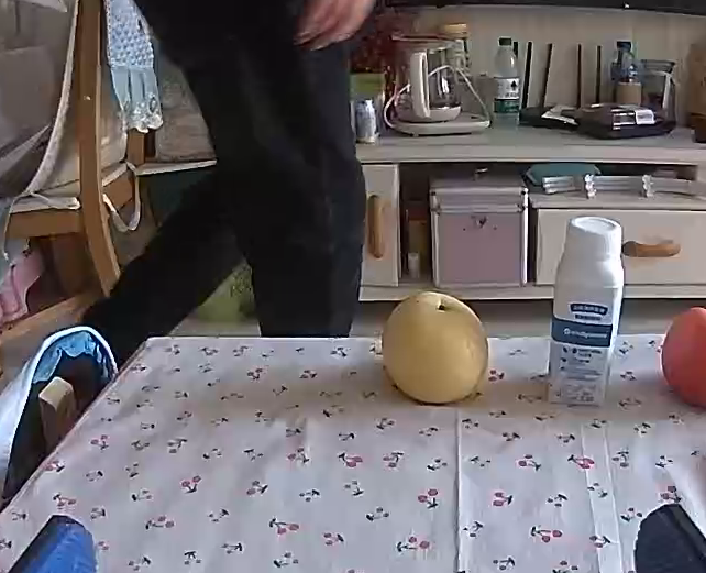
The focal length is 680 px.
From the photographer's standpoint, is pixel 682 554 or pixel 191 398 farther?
pixel 191 398

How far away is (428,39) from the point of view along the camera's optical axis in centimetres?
145.7

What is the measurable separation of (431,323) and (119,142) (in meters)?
1.27

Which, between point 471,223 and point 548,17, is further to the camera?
point 548,17

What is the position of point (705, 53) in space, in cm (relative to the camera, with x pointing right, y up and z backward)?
(91.8, 62.6, -152.5)

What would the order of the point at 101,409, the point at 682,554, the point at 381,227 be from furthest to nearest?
1. the point at 381,227
2. the point at 101,409
3. the point at 682,554

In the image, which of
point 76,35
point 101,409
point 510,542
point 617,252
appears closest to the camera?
point 510,542

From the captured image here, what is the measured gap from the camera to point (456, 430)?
1.522ft

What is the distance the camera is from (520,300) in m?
1.63

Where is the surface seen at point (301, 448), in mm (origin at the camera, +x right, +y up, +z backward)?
(-36, -111, -457)

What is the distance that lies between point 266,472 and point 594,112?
130.5 cm

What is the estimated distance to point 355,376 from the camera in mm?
542

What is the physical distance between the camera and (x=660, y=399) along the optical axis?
1.552ft

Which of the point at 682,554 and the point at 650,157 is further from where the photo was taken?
the point at 650,157

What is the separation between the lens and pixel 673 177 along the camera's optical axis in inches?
57.54

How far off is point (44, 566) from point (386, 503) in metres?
0.33

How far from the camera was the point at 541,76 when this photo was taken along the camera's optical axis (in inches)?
65.08

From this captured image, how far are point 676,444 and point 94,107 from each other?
4.081ft

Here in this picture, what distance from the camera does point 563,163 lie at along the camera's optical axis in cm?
149.9

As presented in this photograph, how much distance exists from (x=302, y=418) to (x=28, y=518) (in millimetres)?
211

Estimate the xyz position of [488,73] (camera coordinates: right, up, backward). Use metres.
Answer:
(0.339, 0.541, -1.621)

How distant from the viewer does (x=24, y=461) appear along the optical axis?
524 mm

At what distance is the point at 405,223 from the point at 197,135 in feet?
1.84
